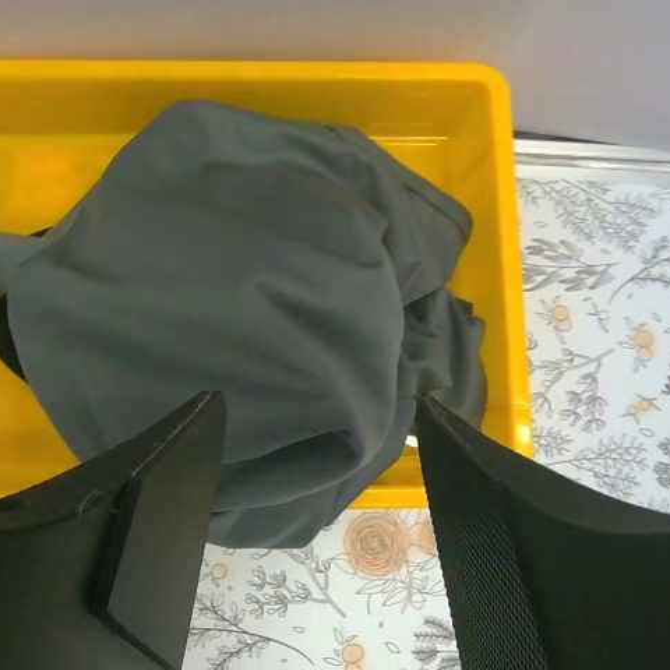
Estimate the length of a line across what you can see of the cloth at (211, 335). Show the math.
Actual span ≈ 24.1 cm
Edges: (65, 438), (428, 183)
Span in pixels = sqrt((428 - 65)^2 + (438 - 183)^2) = 444 px
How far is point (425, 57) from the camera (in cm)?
30.4
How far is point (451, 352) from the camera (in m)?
0.305
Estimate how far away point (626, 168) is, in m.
0.373
